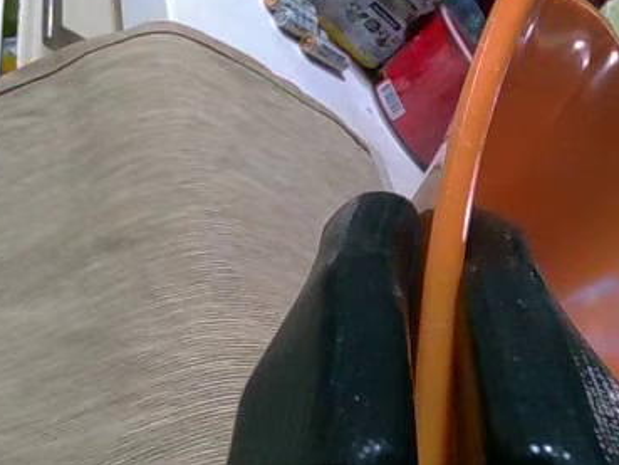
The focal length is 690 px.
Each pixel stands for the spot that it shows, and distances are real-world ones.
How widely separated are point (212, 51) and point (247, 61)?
29 mm

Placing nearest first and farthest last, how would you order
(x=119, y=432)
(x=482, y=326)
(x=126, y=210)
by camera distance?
(x=482, y=326)
(x=119, y=432)
(x=126, y=210)

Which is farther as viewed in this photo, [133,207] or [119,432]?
[133,207]

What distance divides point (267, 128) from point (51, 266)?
132mm

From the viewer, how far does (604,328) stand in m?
0.21

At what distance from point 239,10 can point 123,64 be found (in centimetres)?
12.2

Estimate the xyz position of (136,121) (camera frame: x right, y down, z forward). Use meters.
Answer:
(-0.077, -0.050, 0.309)

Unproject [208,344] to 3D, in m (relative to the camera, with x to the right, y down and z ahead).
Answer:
(-0.035, 0.039, 0.250)

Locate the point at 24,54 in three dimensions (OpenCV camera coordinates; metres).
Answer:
(-0.201, -0.126, 0.490)

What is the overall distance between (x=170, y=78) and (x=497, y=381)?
0.946ft

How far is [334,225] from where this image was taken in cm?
8.6

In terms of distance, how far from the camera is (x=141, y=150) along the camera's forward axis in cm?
30.1

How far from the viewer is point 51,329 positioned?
0.896ft

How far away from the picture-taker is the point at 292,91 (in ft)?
1.34

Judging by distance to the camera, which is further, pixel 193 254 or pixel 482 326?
pixel 193 254

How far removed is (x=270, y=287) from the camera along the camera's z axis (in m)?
0.29

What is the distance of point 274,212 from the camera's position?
322 mm

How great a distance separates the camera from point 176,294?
261mm

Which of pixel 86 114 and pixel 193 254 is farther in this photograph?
pixel 86 114

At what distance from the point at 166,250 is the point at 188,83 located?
3.76 inches

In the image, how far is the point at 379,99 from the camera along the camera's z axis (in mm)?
538

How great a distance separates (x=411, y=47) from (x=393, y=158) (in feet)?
0.31

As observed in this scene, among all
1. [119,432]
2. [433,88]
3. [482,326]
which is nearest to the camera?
[482,326]
